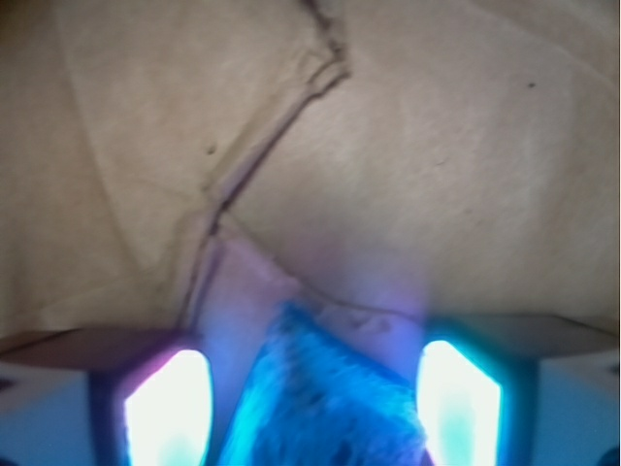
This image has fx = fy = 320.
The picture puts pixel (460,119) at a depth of 2.9 inches.
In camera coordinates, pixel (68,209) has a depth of 3.2 inches.
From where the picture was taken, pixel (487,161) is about 3.0 inches away.
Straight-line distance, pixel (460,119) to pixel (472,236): 1.1 inches.
